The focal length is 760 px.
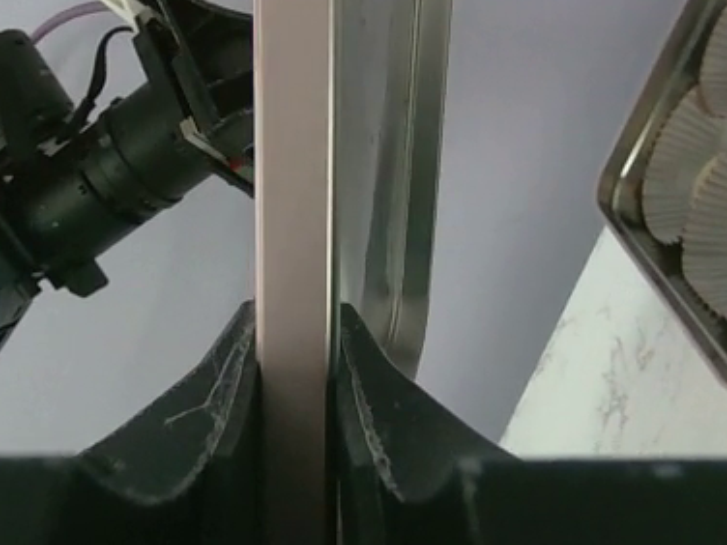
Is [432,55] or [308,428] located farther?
[432,55]

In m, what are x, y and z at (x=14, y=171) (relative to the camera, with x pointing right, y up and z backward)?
(-0.177, 0.051, -0.368)

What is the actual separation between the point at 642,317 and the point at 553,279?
0.171 metres

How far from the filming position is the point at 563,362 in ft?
1.659

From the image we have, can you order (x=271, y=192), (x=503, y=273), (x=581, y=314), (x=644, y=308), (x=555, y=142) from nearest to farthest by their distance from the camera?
1. (x=271, y=192)
2. (x=644, y=308)
3. (x=581, y=314)
4. (x=555, y=142)
5. (x=503, y=273)

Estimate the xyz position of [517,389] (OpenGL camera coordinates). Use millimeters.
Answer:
(125, -95, -640)

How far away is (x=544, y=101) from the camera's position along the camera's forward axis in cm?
54.4

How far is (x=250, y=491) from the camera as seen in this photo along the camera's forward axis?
92 mm

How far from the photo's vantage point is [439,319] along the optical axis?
2.008ft

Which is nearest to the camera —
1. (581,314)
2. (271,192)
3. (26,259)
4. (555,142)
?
(271,192)

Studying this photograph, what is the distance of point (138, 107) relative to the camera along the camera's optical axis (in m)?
0.351

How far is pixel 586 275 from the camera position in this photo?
509 mm

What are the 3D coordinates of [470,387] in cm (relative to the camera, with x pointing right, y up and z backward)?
(8.7, -9.3, -63.8)

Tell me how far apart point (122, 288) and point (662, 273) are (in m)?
0.409

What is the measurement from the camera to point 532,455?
0.512 metres

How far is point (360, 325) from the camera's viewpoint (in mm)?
128

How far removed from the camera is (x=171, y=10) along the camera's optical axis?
1.105ft

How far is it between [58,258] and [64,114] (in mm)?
74

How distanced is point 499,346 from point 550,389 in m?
0.112

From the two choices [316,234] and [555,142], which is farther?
[555,142]

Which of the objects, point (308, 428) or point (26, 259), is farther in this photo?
point (26, 259)

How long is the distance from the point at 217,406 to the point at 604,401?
0.388 metres

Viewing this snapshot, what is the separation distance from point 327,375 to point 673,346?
0.329 m
